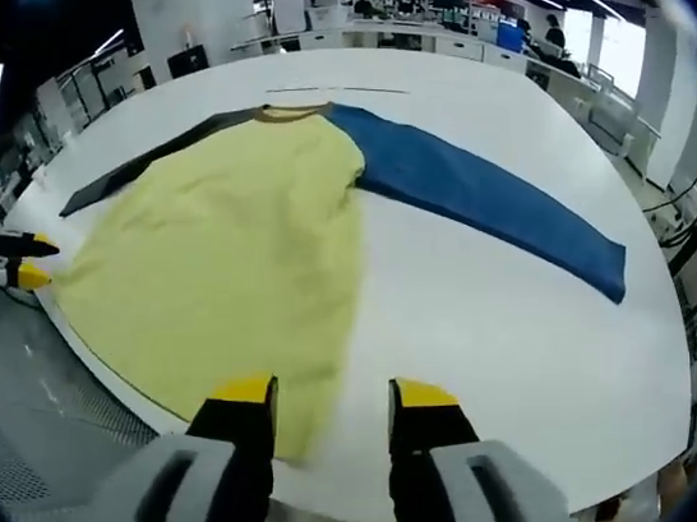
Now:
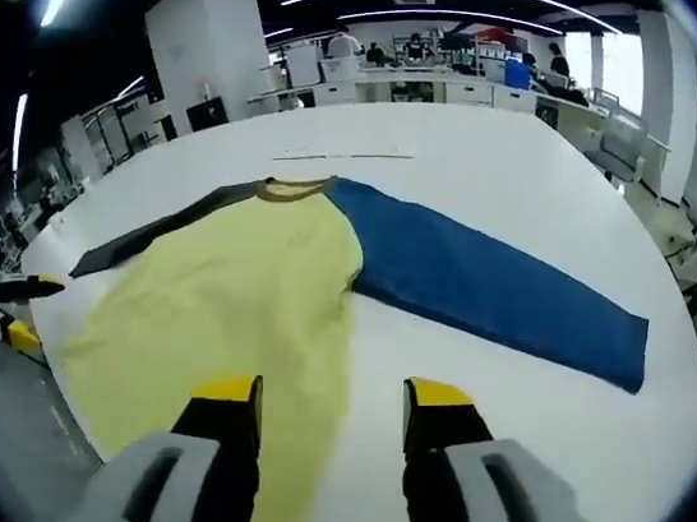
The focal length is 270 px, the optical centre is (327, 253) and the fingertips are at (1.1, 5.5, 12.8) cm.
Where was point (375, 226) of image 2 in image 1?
[374, 139]
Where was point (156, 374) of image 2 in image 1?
[162, 279]
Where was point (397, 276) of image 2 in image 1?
[397, 177]
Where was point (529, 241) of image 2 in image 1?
[518, 169]
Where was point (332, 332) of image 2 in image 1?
[340, 220]
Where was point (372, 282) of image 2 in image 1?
[374, 181]
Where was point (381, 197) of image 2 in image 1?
[376, 119]
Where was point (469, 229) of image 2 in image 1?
[461, 149]
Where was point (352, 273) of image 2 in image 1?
[355, 174]
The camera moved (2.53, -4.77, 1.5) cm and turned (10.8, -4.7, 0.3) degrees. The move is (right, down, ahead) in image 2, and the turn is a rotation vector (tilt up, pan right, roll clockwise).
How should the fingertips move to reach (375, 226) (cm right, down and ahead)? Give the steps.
Match in image 1: (374, 139)
Lens distortion: too large to triangulate
Depth by eye ≈ 29.6 cm
Right of the camera ≈ 5.4 cm
Down from the camera ≈ -3.1 cm
From the fingertips = (right, down, depth) − fingertips = (5.4, -3.1, 29.6) − (1.1, 5.5, 12.8) = (4.3, -8.6, 16.8) cm
Between the fingers? no
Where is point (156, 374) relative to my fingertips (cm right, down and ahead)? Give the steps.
Match in image 1: (162, 279)
Lens distortion: too large to triangulate
Depth by eye ≈ 19.4 cm
Right of the camera ≈ -15.8 cm
Down from the camera ≈ 11.1 cm
From the fingertips = (right, down, depth) − fingertips = (-15.8, 11.1, 19.4) − (1.1, 5.5, 12.8) = (-16.9, 5.6, 6.6) cm
Between the fingers? no
